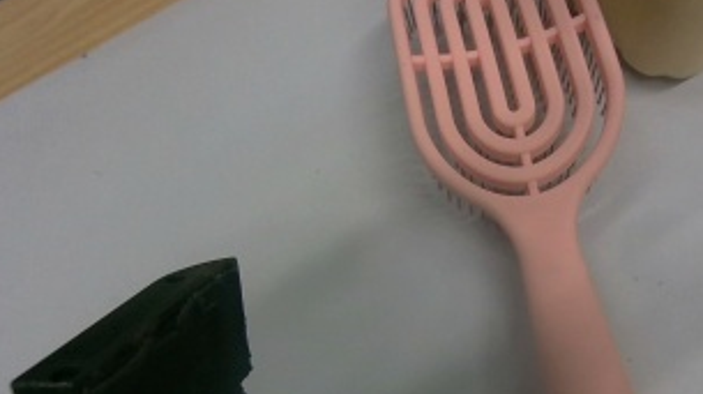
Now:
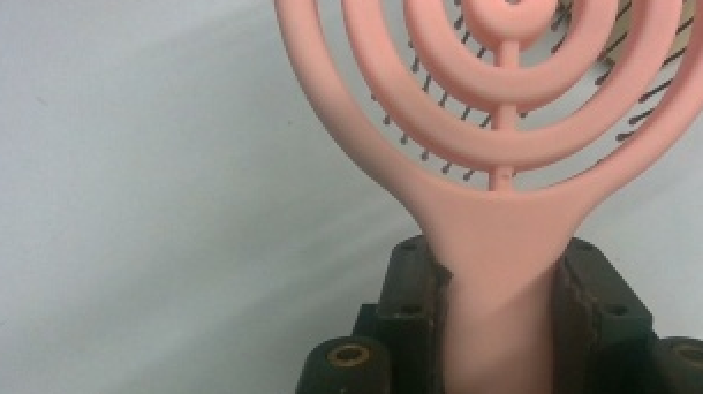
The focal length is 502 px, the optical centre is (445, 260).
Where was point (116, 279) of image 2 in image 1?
hidden
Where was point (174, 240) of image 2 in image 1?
hidden
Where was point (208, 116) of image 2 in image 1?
[243, 171]
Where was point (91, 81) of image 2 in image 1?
[139, 149]
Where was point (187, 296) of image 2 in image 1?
hidden
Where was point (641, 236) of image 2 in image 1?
[687, 255]
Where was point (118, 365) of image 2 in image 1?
out of view
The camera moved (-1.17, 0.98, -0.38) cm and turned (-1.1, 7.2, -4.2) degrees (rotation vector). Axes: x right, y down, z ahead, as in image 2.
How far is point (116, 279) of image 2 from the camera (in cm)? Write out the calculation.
Same point in image 1: hidden, so can't triangulate
Depth by eye: about 18.1 cm
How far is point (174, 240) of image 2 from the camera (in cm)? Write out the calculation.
Same point in image 1: hidden, so can't triangulate
Depth by eye: about 18.6 cm
